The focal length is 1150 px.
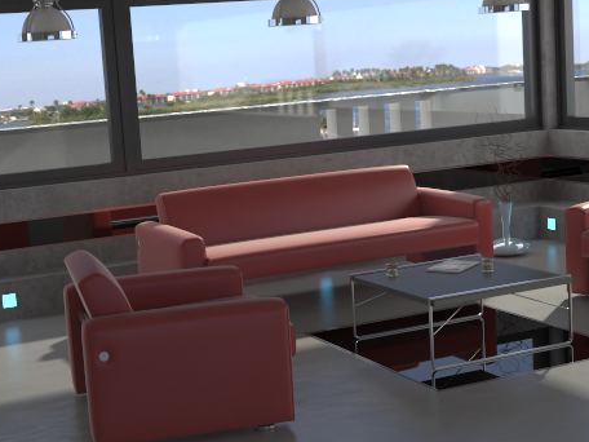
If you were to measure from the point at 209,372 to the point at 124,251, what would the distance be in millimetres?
3876

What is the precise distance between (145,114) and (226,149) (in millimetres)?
802

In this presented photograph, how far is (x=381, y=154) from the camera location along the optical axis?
34.1 ft

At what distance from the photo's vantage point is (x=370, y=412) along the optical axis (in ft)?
19.9

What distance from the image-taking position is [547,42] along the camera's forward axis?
1108cm

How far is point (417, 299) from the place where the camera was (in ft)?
22.4

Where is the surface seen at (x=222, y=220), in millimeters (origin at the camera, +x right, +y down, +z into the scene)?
(-555, -5, 8819)

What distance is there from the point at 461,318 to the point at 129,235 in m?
2.96

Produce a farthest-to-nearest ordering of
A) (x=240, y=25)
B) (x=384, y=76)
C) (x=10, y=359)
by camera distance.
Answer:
(x=384, y=76)
(x=240, y=25)
(x=10, y=359)

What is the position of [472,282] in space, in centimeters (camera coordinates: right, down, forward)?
(109, 38, 711)

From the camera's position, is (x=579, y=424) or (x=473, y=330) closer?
(x=579, y=424)

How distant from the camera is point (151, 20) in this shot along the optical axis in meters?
9.45

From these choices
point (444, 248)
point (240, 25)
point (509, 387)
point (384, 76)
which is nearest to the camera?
point (509, 387)

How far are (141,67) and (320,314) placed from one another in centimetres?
269

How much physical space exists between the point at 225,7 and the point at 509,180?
9.46ft

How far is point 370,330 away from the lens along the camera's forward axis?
7.79 meters

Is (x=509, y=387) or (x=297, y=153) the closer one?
(x=509, y=387)

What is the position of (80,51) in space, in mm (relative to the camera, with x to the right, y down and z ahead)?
(-1735, -1379, 9206)

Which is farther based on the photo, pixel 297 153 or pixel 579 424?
pixel 297 153

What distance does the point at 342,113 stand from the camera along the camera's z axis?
10.3 meters

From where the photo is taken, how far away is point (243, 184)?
29.6ft

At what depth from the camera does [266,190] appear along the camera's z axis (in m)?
9.05

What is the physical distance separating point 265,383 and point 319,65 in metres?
4.95
